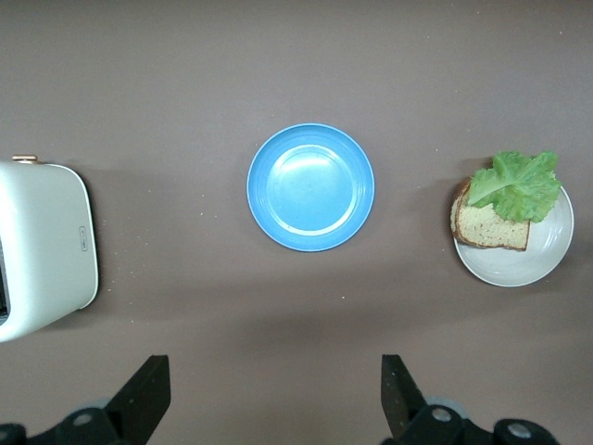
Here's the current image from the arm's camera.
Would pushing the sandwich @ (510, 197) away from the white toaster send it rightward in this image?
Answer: yes
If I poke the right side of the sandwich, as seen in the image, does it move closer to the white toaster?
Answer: yes
